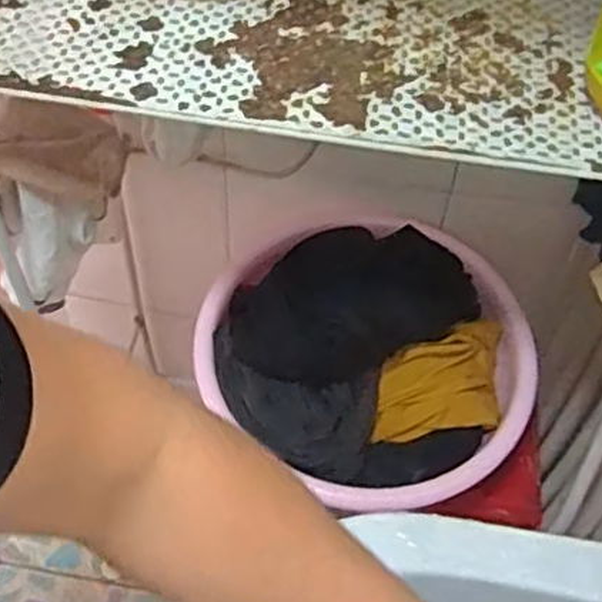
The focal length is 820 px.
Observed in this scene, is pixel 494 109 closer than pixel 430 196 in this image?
Yes

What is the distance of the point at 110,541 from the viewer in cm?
32.1

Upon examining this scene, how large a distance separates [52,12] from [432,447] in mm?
524

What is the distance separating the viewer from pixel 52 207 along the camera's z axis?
700 millimetres

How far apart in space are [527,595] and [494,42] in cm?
37.1

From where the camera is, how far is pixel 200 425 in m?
0.326

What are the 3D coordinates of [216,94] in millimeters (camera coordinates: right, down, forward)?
(-56, -136, 538)

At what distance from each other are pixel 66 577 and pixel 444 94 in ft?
3.409

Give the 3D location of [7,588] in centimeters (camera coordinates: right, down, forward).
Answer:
(-45.2, 44.2, 129.0)

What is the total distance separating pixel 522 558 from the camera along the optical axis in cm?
49.1

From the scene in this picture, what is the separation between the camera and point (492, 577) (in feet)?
1.583

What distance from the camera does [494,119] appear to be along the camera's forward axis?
53.7 cm

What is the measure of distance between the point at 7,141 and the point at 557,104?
0.420 m

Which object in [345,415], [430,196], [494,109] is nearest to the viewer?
[494,109]

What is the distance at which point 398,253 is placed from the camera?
33.68 inches

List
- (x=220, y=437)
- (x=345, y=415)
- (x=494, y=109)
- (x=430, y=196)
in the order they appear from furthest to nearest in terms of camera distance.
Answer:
(x=430, y=196) → (x=345, y=415) → (x=494, y=109) → (x=220, y=437)

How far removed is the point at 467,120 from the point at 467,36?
0.292 feet

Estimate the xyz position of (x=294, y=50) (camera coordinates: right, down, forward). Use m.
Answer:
(-0.004, -0.175, 0.569)

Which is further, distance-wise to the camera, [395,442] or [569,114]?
[395,442]

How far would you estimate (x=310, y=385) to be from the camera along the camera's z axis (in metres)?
0.803

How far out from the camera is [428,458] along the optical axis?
0.813 m

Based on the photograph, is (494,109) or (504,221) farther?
(504,221)

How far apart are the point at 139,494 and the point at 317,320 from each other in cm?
49.8
